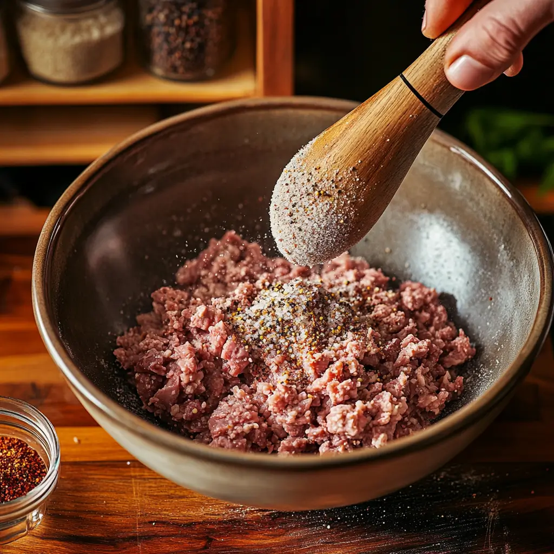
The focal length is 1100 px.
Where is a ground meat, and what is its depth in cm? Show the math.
Pixel: (291, 353)
Edge pixels: (117, 342), (468, 359)
Span in the image = √((468 − 117)² + (359 − 342)²) = 351 px
Real span ≈ 16.7 cm
Distance = focal length × real span / span in the image = 1100 × 16.7 / 351 = 52.3 cm
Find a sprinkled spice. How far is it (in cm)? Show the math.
Pixel: (296, 324)
Edge pixels: (237, 334), (363, 314)
Span in the image = √((363 − 237)² + (334 − 314)²) = 128 px
Real span ≈ 6.1 cm
Distance = focal length × real span / span in the image = 1100 × 6.1 / 128 = 52.4 cm
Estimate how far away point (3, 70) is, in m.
0.666
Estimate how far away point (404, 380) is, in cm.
50.2
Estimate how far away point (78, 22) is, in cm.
64.0
